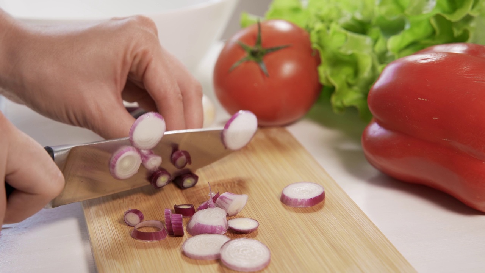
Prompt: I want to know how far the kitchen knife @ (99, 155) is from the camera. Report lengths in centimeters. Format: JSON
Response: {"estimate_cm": 44.8}

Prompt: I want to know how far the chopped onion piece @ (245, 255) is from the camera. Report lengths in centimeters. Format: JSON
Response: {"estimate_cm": 41.6}

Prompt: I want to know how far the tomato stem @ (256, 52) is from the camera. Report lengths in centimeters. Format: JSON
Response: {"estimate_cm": 57.8}

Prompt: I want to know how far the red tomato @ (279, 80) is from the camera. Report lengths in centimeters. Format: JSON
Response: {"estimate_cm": 57.2}

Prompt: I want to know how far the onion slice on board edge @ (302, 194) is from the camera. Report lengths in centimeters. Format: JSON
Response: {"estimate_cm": 47.1}

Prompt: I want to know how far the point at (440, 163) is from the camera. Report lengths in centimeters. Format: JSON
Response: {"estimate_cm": 46.4}

